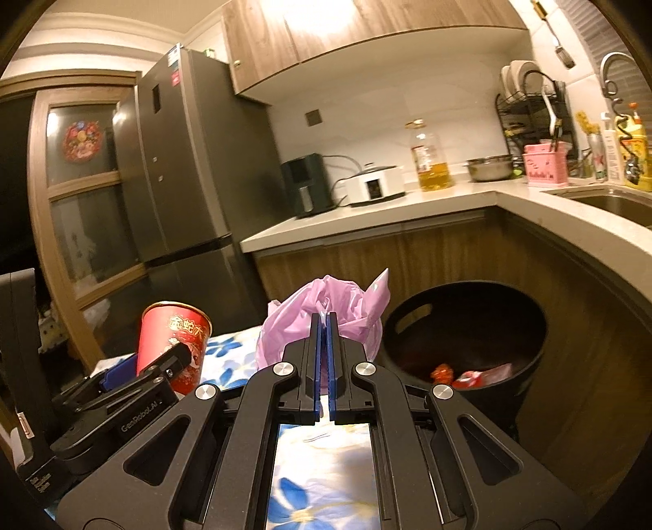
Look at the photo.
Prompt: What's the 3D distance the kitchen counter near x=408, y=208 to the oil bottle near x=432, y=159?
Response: Looks like 41.7 cm.

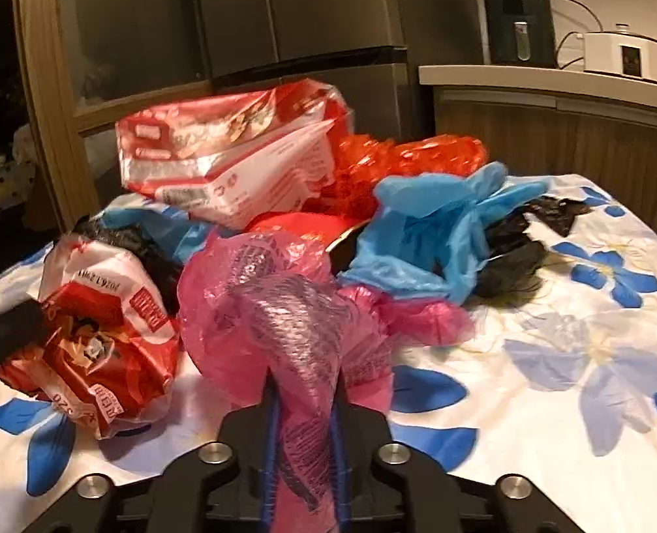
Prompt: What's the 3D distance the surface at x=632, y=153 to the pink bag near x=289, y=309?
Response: Looks like 91.4 cm.

